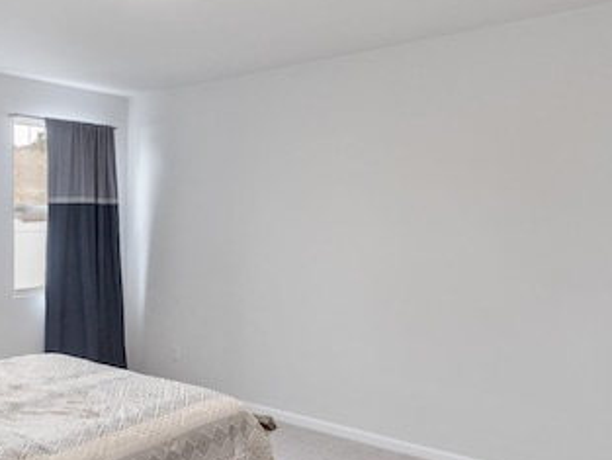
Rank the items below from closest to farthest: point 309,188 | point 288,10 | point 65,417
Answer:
point 65,417 < point 288,10 < point 309,188

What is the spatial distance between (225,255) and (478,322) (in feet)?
6.26

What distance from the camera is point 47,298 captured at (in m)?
4.64

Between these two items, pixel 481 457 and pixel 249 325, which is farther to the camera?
pixel 249 325

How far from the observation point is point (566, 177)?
340 cm

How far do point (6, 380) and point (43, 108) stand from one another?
2.70m

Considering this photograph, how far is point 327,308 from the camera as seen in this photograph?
4.21m

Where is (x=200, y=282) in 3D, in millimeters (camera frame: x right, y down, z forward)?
(-810, 408, 4887)

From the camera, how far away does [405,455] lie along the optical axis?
12.5ft

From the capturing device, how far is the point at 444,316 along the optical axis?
12.3ft

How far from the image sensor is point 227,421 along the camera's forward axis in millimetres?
2380

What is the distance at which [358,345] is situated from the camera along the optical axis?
4.06 metres

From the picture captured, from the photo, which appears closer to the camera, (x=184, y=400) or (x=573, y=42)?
(x=184, y=400)

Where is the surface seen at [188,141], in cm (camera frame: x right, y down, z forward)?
(-90, -66, 497)

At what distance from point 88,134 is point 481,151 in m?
2.91

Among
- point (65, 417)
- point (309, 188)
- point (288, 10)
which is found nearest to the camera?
point (65, 417)

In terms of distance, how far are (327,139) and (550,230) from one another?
1463 millimetres

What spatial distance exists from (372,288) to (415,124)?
0.99 meters

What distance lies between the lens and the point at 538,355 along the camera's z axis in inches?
136

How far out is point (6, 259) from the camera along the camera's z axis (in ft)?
14.6

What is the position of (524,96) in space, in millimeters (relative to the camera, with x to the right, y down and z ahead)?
(1100, -661, 3536)

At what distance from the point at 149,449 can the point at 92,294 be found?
9.99 feet

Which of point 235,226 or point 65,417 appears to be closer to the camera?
point 65,417
